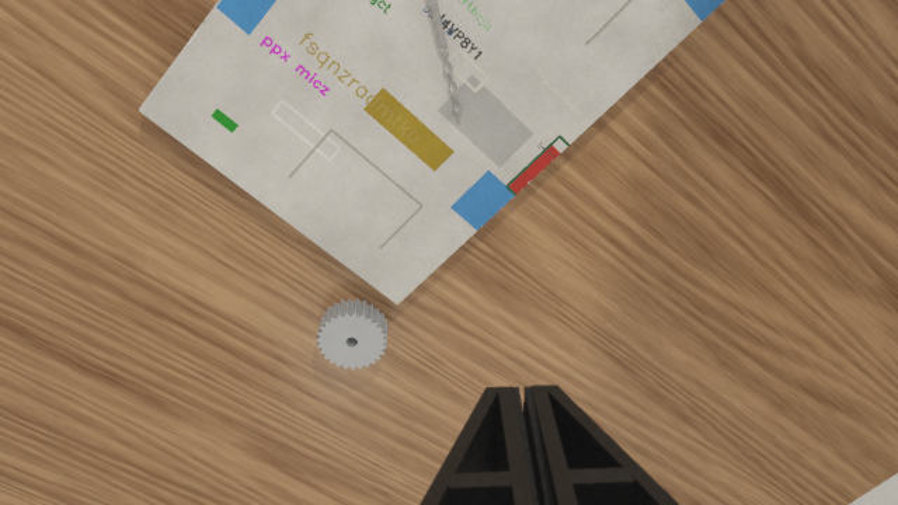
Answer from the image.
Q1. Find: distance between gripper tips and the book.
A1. around 23.0 cm

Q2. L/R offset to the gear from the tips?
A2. left by 6.0 cm

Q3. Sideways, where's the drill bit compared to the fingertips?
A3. left by 0.8 cm

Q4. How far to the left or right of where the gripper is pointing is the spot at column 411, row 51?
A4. left by 2.3 cm

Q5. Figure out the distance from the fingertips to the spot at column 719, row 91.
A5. around 27.0 cm

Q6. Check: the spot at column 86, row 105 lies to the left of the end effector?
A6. yes

